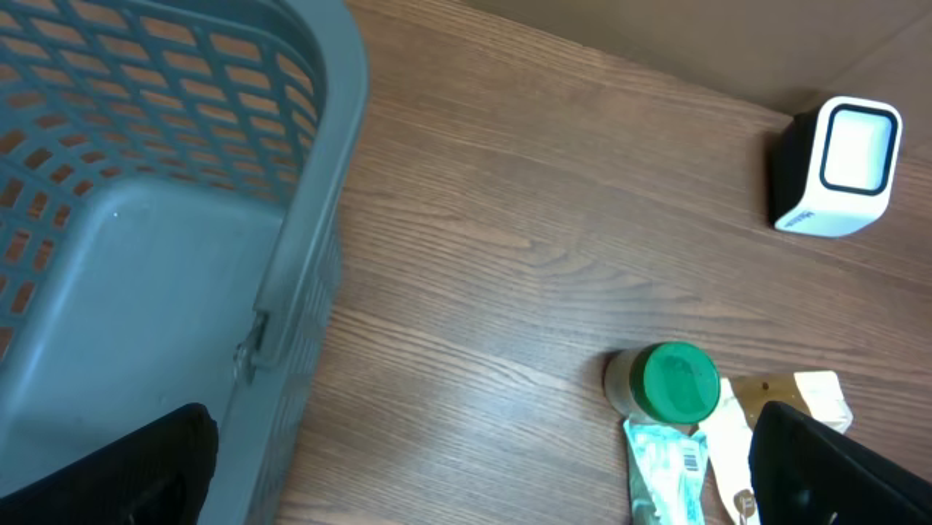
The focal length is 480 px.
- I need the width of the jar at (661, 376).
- That'd be about 0.061 meters.
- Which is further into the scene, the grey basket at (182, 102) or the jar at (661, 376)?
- The jar lies farther out.
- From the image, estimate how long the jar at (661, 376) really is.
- I'd guess 0.099 meters.
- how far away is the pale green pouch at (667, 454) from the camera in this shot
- The camera is 0.420 meters from the pale green pouch at (667, 454).
